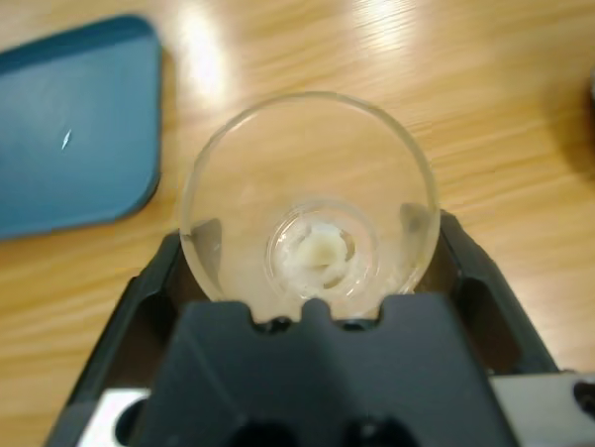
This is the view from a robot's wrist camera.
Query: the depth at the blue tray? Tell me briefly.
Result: About 23.9 cm from the camera.
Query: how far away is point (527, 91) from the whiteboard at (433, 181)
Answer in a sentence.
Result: I can't tell, because I don't see any whiteboard.
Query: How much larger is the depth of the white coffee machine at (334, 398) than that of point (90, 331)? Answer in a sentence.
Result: No white coffee machine in view, so I can't say.
